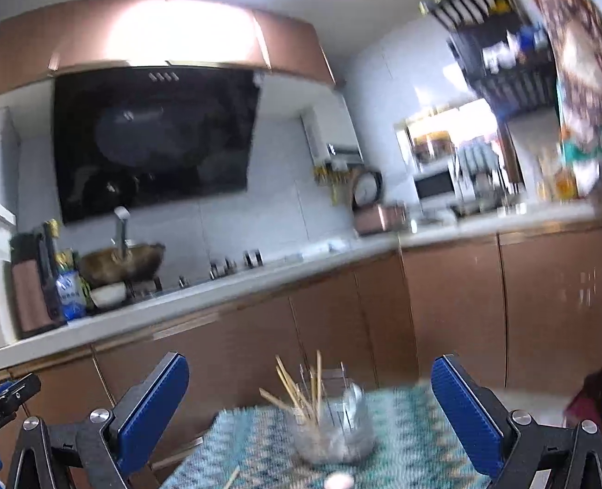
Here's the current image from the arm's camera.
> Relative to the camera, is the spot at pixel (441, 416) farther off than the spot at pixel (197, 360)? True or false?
false
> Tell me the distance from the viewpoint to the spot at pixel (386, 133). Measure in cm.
roughly 175.7 centimeters
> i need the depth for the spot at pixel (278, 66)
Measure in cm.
roughly 116.3 centimeters
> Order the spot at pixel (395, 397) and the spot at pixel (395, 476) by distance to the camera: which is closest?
the spot at pixel (395, 476)
